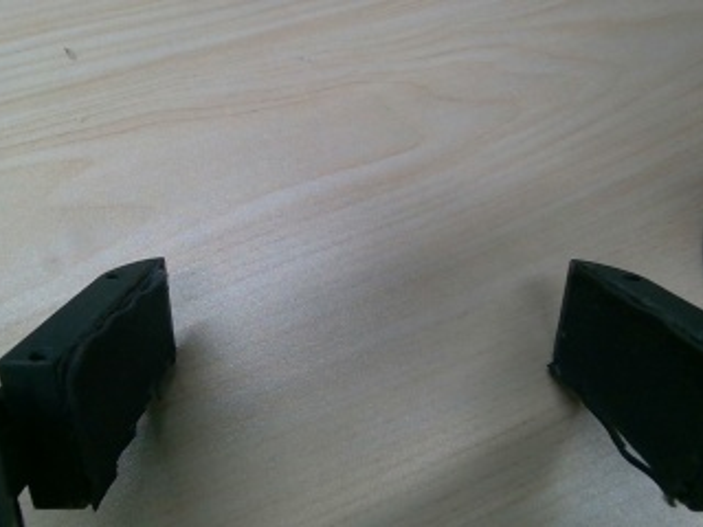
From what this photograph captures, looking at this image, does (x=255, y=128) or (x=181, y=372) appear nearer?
(x=181, y=372)

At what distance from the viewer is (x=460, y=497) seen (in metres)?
0.09

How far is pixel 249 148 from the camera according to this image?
129 millimetres

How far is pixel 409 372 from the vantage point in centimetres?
10.3

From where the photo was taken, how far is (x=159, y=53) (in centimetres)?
14.4

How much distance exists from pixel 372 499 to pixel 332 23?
0.454 ft

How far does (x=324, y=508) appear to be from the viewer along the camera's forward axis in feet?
0.30

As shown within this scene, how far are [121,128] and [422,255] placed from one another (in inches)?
3.55

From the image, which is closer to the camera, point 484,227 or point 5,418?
point 5,418

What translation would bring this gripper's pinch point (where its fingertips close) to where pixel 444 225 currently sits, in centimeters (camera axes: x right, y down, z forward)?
(2.0, -1.7, 0.6)

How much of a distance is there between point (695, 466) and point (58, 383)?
0.08 metres

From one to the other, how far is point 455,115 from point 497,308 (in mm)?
59

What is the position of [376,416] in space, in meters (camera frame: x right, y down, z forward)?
(0.005, 0.031, 0.098)

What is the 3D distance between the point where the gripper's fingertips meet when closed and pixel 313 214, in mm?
25

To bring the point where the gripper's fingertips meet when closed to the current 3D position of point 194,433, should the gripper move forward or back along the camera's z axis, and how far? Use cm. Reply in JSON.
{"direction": "back", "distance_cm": 1.9}

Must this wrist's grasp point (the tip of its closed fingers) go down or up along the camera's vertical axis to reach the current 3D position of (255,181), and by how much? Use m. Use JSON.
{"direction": "up", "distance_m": 0.029}

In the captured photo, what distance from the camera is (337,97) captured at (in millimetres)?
139

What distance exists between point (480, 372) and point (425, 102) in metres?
0.08

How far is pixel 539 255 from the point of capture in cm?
11.7

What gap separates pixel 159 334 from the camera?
8.4 centimetres

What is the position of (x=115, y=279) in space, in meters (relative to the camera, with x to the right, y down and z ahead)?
(-0.041, 0.003, 0.081)

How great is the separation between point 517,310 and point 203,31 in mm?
126

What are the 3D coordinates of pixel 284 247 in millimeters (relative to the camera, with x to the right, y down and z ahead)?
(-16, -4, 115)

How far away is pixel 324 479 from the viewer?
9.3 centimetres

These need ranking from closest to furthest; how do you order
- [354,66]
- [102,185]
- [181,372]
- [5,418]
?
[5,418], [181,372], [102,185], [354,66]

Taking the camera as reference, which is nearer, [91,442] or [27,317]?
[91,442]

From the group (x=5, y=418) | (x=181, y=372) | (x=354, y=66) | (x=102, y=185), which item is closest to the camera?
(x=5, y=418)
